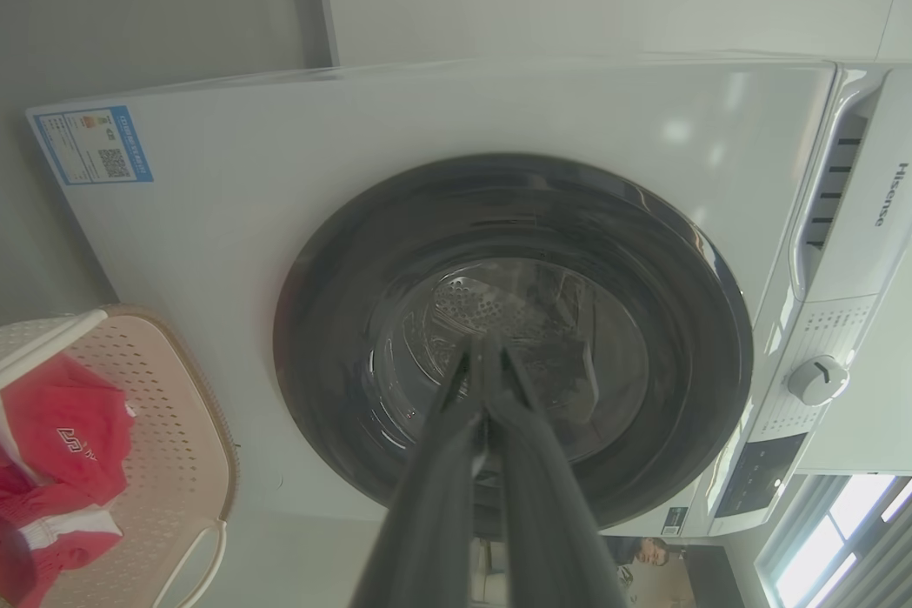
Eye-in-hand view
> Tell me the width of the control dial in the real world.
0.055 m.
